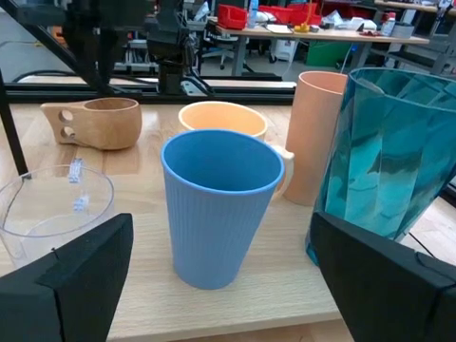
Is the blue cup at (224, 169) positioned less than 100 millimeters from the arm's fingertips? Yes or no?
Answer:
no
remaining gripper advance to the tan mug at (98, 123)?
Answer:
Roughly 35.8 centimeters.
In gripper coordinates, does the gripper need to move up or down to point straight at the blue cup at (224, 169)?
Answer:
Go down.
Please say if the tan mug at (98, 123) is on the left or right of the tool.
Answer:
Left, as far as I can tell.
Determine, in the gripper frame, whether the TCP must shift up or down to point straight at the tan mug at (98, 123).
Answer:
Go down.
